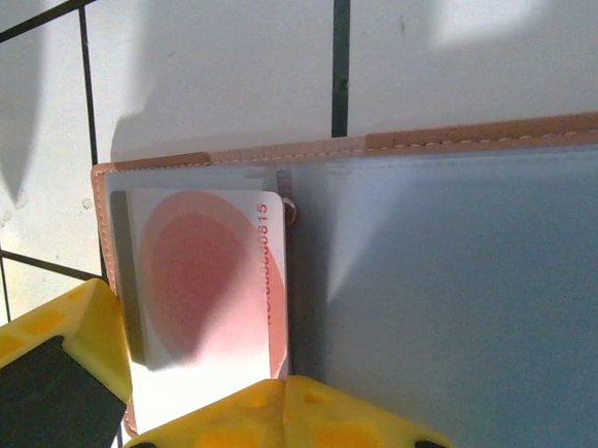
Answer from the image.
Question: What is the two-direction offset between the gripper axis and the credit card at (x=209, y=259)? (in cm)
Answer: left by 1.9, up by 2.3

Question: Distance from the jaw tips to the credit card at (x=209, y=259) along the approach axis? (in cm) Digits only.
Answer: 2.6

